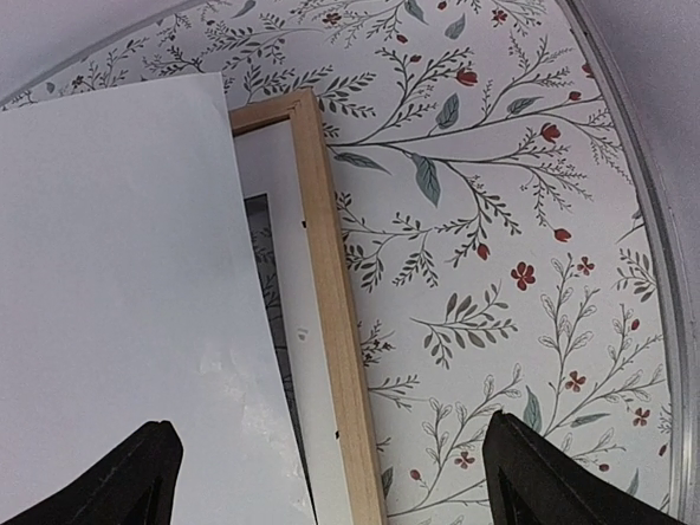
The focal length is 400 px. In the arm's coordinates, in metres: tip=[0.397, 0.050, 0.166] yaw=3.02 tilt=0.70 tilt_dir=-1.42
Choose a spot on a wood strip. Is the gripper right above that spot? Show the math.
Wood strip: pixel (296, 105)
Spot straight below the gripper: (385, 376)
Gap right in the image ≈ -0.050 m
Gap up in the image ≈ 0.183 m
Image right, in the arm's axes = (cos(yaw), sin(yaw)) = (cos(3.02), sin(3.02)) = (-0.993, 0.121)
Image up, in the arm's axes = (-sin(yaw), cos(yaw)) = (-0.121, -0.993)
Move = gap right × image right + gap up × image up = -0.050 × (-0.993, 0.121) + 0.183 × (-0.121, -0.993) = (0.028, -0.188) m
Target = tip + move = (0.397, 0.050) + (0.028, -0.188) = (0.425, -0.138) m
Distance to move = √(0.028² + (-0.188)²) = 0.190 m
Lined up (within 0.02 m)? 0.190 ≥ 0.02, so no
